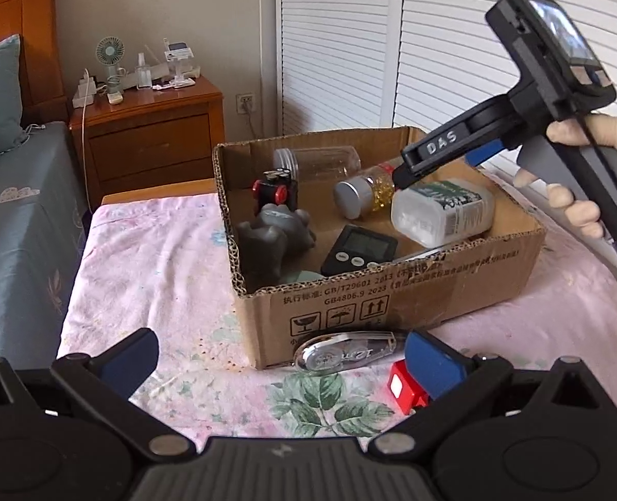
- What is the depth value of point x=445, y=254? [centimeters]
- Depth: 24.5 centimeters.
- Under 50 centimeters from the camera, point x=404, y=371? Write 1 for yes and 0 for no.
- 1
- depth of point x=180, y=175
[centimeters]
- 116.6 centimeters or so.
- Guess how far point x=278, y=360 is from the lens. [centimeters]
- Roughly 25.9 centimeters.
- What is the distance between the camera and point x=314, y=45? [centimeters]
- Roughly 114.7 centimeters.
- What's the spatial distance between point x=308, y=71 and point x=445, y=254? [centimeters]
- 117.2 centimeters or so.
